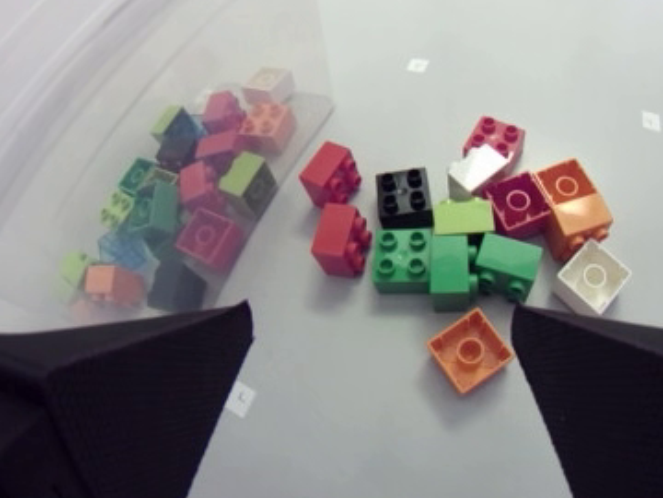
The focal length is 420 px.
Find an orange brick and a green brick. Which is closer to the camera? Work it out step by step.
Orange brick: pixel (468, 349), depth ≈ 19.9 cm
Green brick: pixel (404, 244), depth ≈ 22.9 cm
Comparison: 19.9 < 22.9
Closer: orange brick
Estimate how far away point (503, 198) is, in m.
0.241
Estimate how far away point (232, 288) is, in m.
0.255
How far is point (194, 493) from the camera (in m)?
0.186
